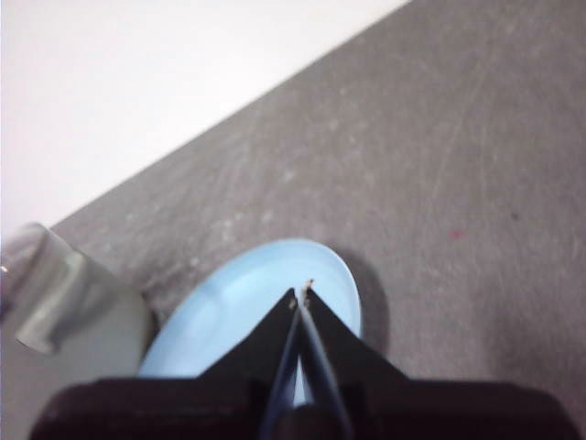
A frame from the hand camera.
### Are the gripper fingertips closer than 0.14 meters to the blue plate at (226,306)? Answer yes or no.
No.

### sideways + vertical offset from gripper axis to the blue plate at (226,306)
Left: 0.065 meters and down: 0.133 meters.

